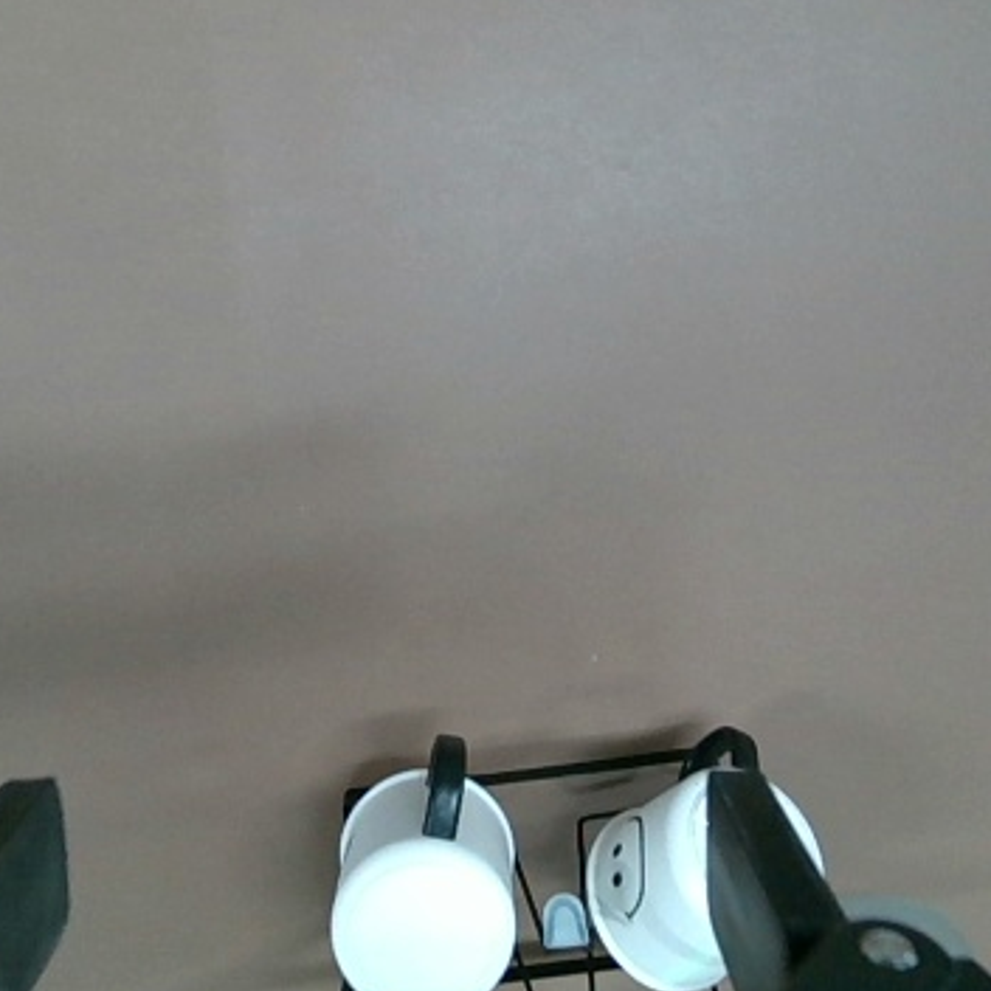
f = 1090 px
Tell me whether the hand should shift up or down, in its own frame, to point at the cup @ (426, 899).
down
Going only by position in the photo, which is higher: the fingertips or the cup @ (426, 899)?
the fingertips
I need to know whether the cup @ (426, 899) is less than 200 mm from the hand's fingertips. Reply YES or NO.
NO
